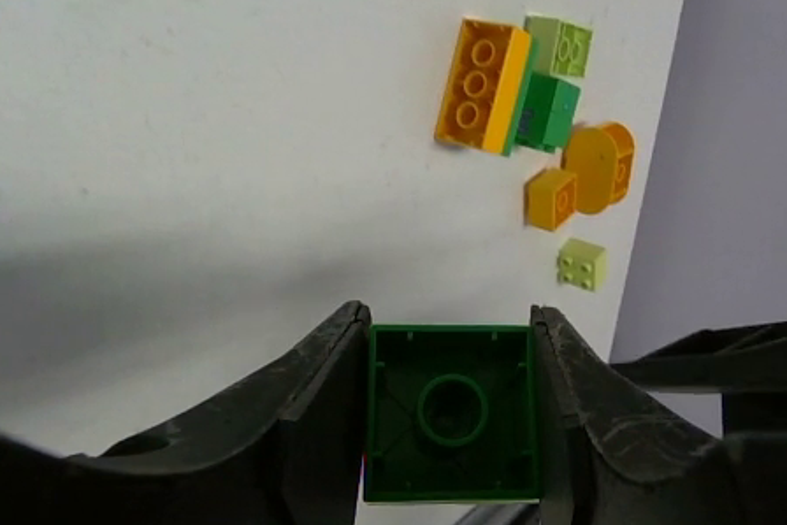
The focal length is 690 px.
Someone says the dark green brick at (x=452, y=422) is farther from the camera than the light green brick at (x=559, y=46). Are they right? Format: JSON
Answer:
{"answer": "no"}
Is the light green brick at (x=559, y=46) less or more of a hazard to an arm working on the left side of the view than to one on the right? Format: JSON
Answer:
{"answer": "less"}
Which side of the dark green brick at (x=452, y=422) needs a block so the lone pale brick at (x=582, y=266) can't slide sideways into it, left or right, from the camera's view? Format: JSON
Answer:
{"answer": "right"}
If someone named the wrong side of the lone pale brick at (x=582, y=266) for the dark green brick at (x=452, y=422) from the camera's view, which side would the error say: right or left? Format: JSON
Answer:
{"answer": "right"}
